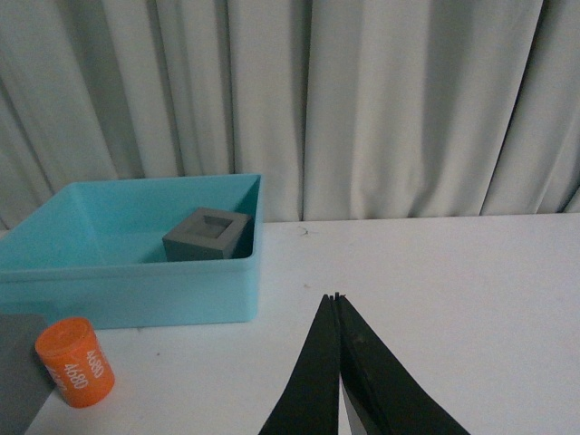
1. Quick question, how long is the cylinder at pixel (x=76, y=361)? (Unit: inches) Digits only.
3.5
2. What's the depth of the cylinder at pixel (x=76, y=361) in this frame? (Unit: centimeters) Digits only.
32.0
